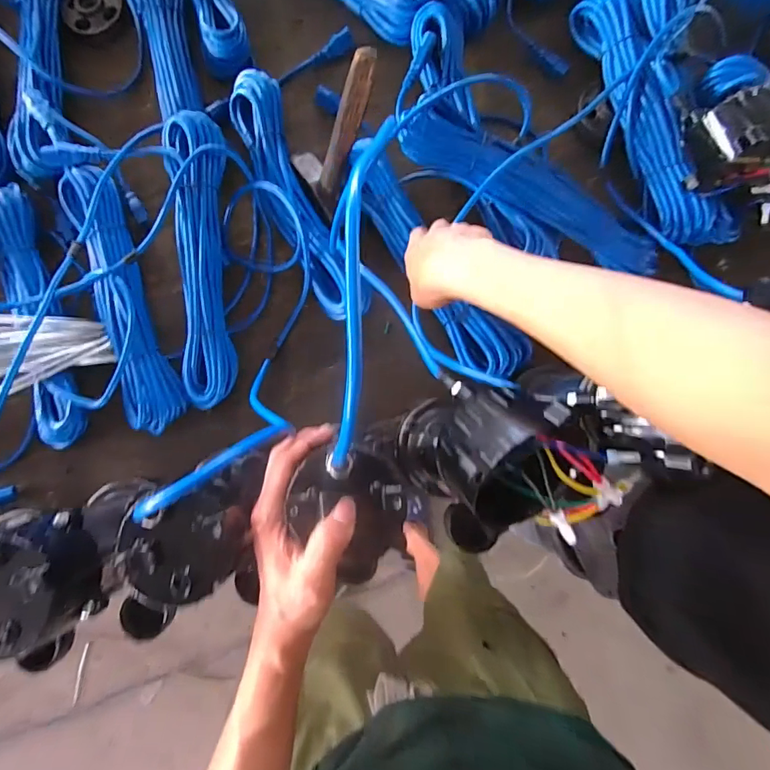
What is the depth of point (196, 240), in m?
0.536
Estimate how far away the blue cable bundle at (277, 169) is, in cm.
59.3
